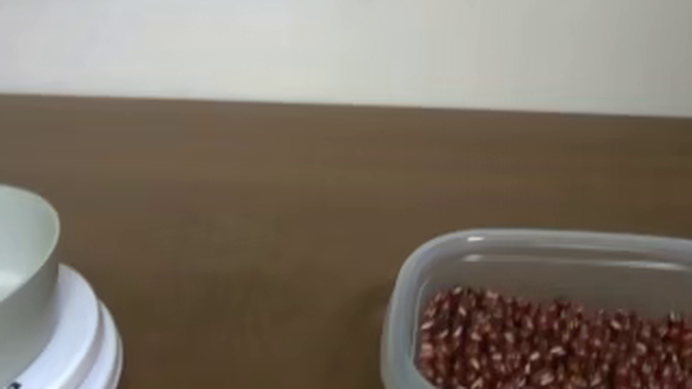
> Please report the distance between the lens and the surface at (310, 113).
about 62.6 cm
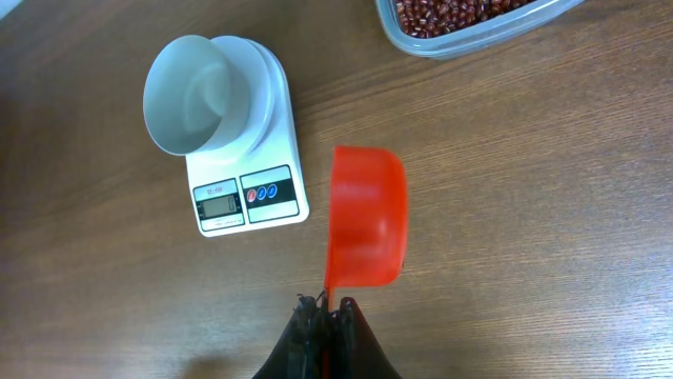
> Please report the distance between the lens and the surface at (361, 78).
about 35.4 cm
